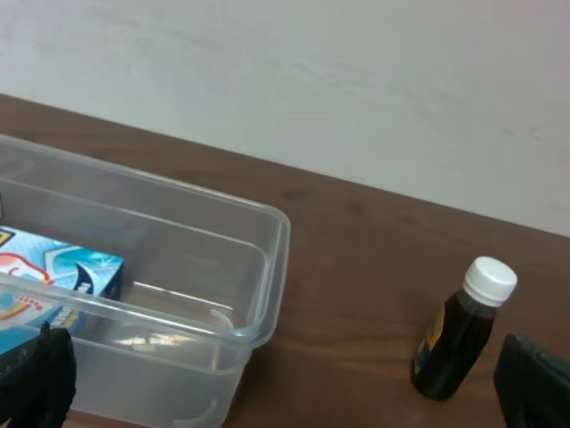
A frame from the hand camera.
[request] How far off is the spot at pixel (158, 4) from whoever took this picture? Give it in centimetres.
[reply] Somewhere near 51.7 centimetres.
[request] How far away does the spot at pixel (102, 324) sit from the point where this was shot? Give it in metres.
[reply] I'd estimate 0.199 metres.
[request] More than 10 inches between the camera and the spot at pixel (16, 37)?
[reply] Yes
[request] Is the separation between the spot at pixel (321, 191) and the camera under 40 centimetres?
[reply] No
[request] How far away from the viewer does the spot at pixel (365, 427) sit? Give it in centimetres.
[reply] Its depth is about 28.9 centimetres.
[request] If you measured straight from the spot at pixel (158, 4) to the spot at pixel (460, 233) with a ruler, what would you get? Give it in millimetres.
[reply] Roughly 485 millimetres.
